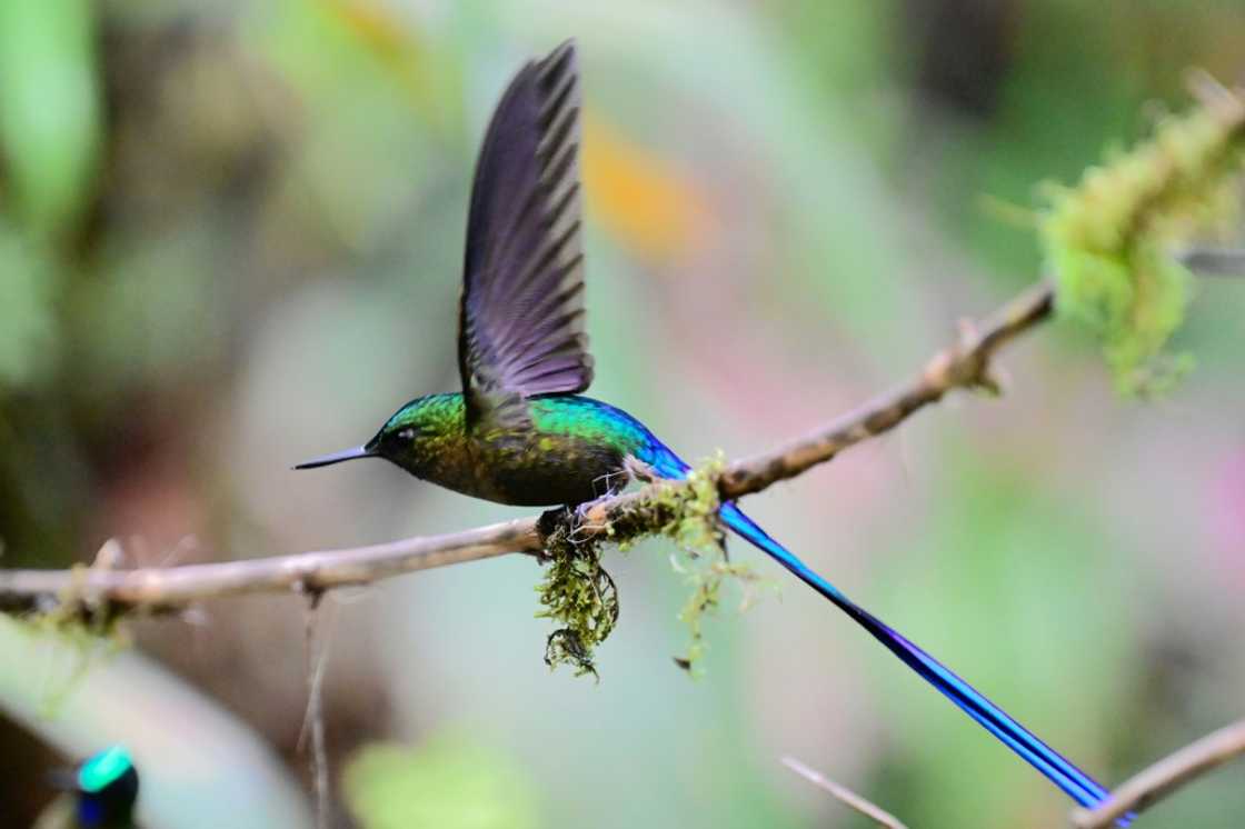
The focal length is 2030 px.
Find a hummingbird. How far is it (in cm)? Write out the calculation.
Location: (550, 371)
Endpoints: (469, 209), (1079, 800)
Size in pixels = sqrt((1079 - 469)^2 + (800 - 209)^2) = 849 px
Real size: about 15.8 cm
Distance from the camera = focal length * real size / size in pixels = 2030 * 15.8 / 849 = 37.8 cm
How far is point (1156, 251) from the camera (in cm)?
30.6
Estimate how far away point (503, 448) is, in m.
0.379
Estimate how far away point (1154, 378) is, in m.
0.307
